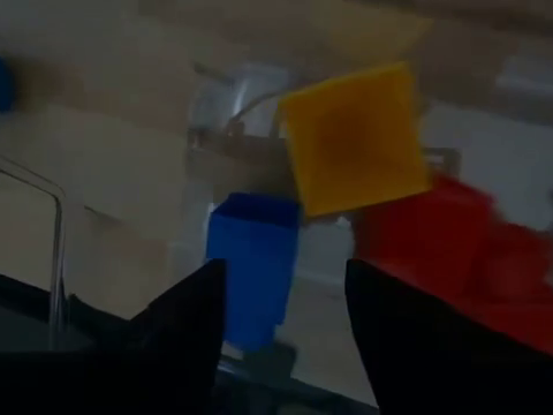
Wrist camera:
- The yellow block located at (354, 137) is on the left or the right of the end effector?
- My answer: right.
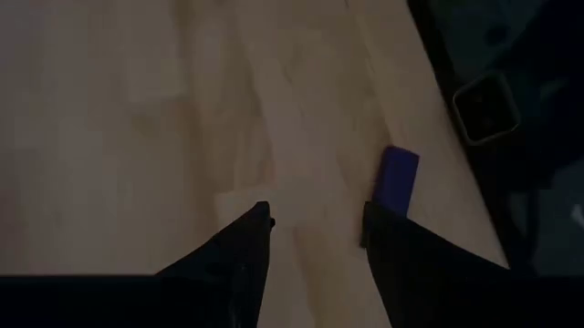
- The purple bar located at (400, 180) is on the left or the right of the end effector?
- My answer: right.
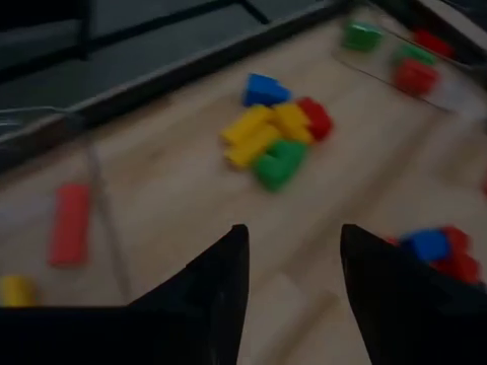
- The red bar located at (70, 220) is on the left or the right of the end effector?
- My answer: left.
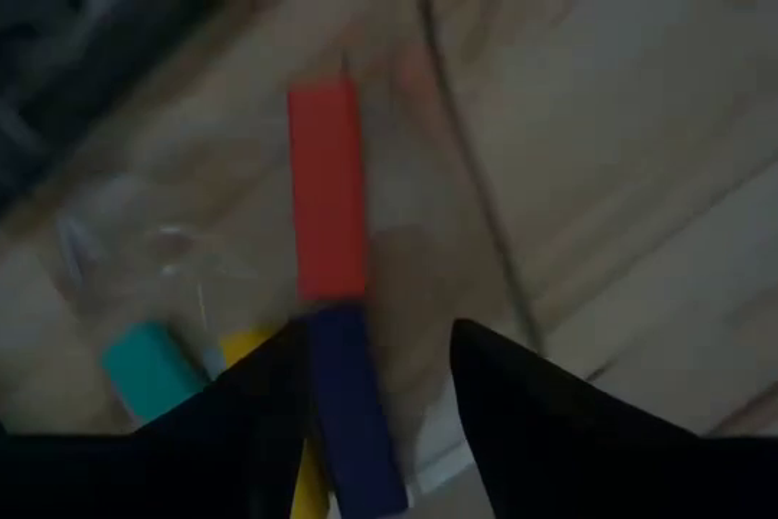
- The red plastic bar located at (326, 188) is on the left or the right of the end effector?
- My answer: left.
